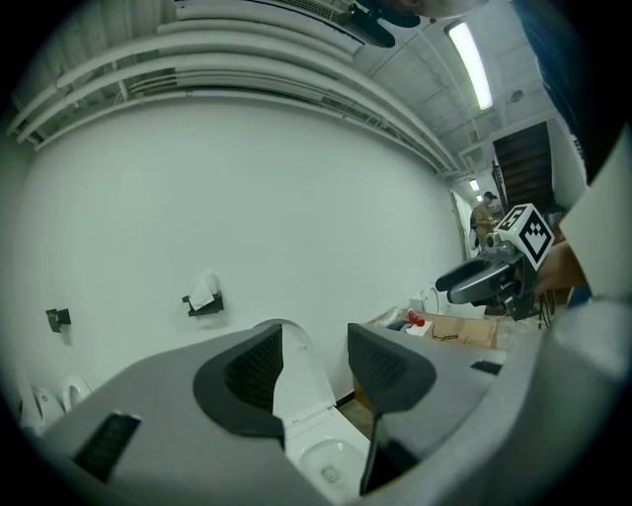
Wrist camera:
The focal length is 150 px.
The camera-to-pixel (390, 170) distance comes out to 150cm.
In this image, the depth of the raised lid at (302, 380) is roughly 58cm.
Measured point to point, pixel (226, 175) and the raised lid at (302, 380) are 117cm apart.
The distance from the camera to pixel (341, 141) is 120cm.
